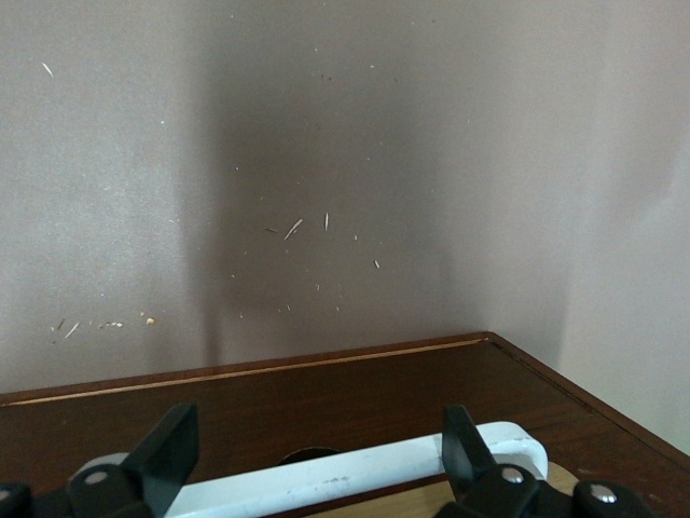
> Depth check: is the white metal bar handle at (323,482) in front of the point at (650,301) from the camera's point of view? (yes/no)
Yes.
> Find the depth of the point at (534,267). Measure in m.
0.341 m.
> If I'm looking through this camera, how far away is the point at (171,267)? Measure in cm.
25.3 cm.
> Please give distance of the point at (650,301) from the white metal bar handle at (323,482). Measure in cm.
39.5 cm.
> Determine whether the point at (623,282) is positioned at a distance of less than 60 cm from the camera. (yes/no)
Yes.
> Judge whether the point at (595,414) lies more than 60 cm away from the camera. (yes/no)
No.
